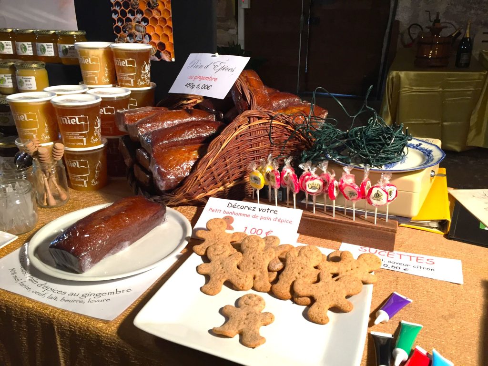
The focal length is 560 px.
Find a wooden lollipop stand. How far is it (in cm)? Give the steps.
Position in the image: (342, 226)
Edge pixels: (244, 200), (393, 238)
Span in pixels = √((393 - 244)² + (238 - 200)²) = 154 px
Physical span ≈ 25.9 cm
Distance from the camera = focal length · physical span / span in pixels = 560 · 25.9 / 154 = 94.2 cm
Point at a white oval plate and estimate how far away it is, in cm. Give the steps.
Position in the image: (119, 260)
Edge pixels: (27, 255), (187, 241)
Span in pixels = √((187 - 27)² + (255 - 241)²) = 161 px
Physical span ≈ 25.5 cm
Distance from the camera = focal length · physical span / span in pixels = 560 · 25.5 / 161 = 88.7 cm
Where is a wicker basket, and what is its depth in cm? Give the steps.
Position in the image: (236, 158)
Edge pixels: (167, 204), (290, 119)
Span in pixels = √((290 - 167)² + (204 - 119)²) = 150 px
Physical span ≈ 28.1 cm
Distance from the camera = focal length · physical span / span in pixels = 560 · 28.1 / 150 = 104.9 cm
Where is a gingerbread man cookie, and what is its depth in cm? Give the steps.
Position in the image: (328, 295)
Edge pixels: (297, 294), (362, 286)
Span in pixels = √((362 - 297)² + (294 - 286)²) = 65 px
Physical span ≈ 9.1 cm
Distance from the camera = focal length · physical span / span in pixels = 560 · 9.1 / 65 = 78.4 cm
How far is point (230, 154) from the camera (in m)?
1.049
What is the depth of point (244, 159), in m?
1.079
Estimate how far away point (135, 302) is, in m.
0.811
